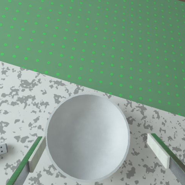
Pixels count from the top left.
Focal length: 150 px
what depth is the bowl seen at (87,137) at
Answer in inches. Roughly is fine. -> 9 in.
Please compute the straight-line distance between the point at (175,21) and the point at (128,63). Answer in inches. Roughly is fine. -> 7 in.
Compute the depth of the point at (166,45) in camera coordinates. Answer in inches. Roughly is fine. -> 13 in.
